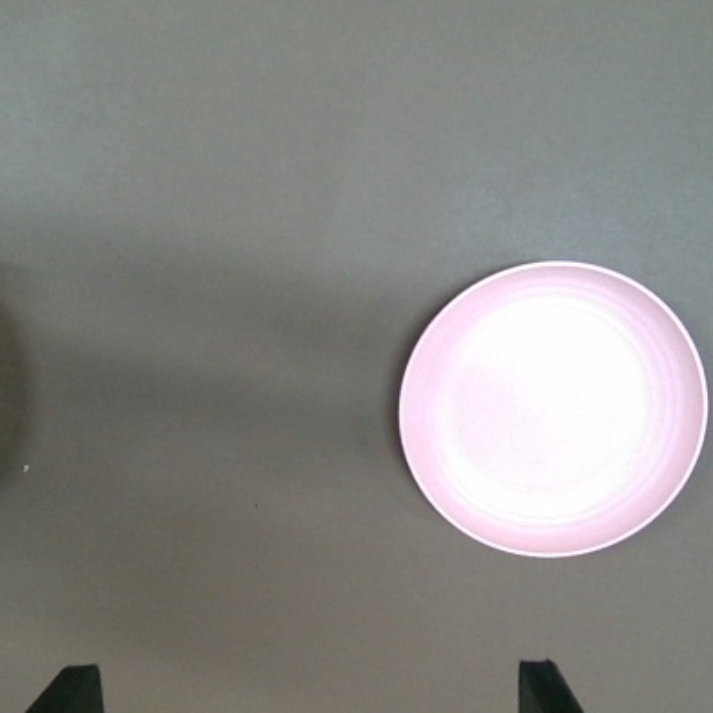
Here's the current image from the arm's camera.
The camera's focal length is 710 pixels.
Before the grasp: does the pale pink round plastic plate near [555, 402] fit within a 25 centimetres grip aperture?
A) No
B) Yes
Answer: B)
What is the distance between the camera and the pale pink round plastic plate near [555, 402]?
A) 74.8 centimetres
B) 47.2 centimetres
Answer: B)
